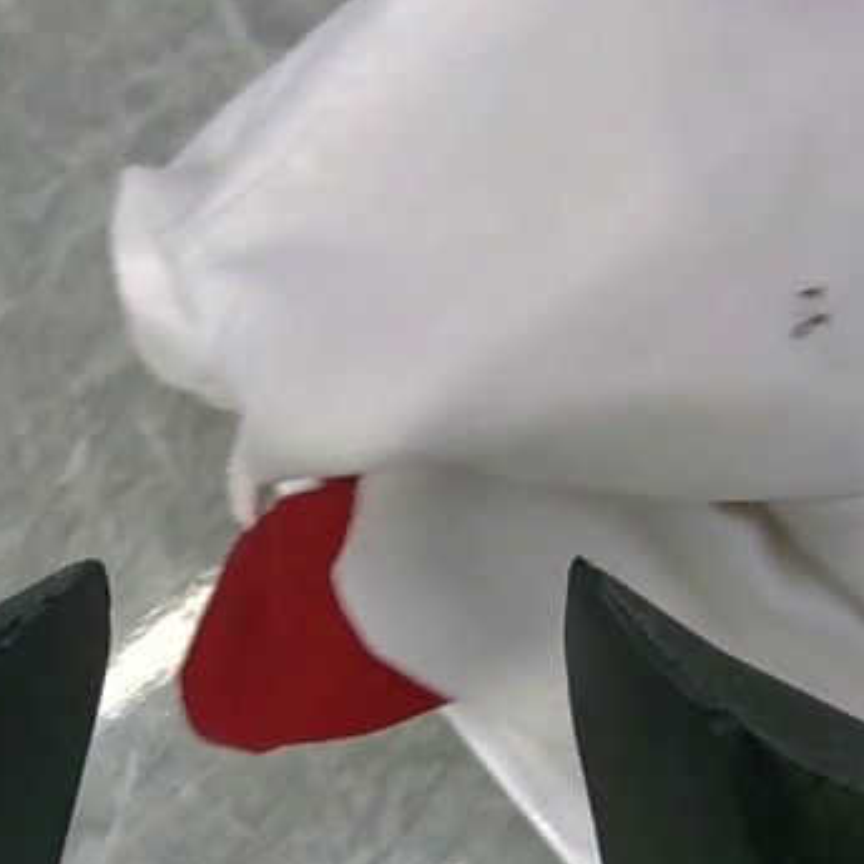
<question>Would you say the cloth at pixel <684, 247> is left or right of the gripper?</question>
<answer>Confirmed: right.</answer>
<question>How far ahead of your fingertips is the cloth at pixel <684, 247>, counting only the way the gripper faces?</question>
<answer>Roughly 4.4 centimetres.</answer>
